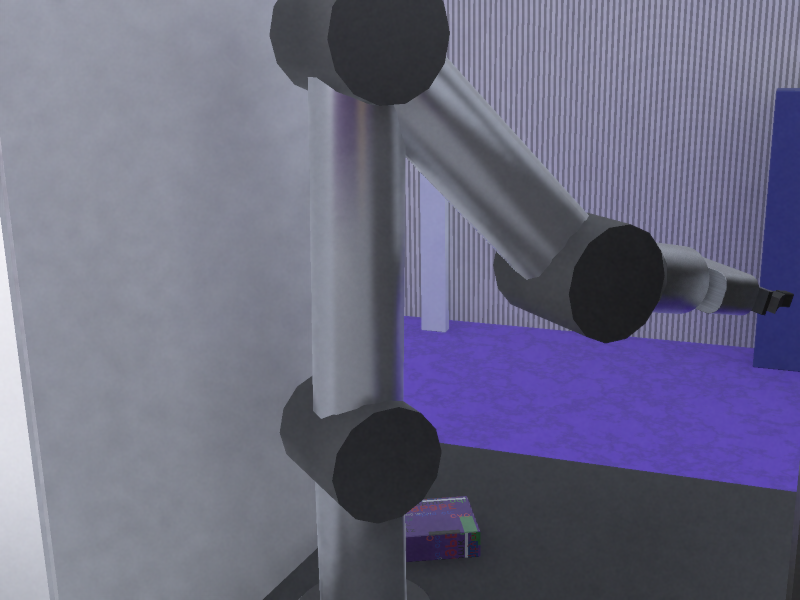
### In this picture, how far from the camera is the box at (x=441, y=530)? Tell me briefly.
About 978 millimetres.

### Depth-wise, pixel (x=164, y=554) or pixel (x=642, y=418): which comes first? Tell me briefly.
Pixel (x=164, y=554).

### Tell me how far it is between the box at (x=441, y=530) and pixel (x=164, y=554). Tell me briefly.
Best guess: 294 millimetres.

### farther from camera: pixel (x=667, y=383) or pixel (x=224, y=226)? Answer in a sentence.
Pixel (x=667, y=383) is deeper.

### Is pixel (x=373, y=512) less than 1000 millimetres out from the lens? Yes or no?
Yes.

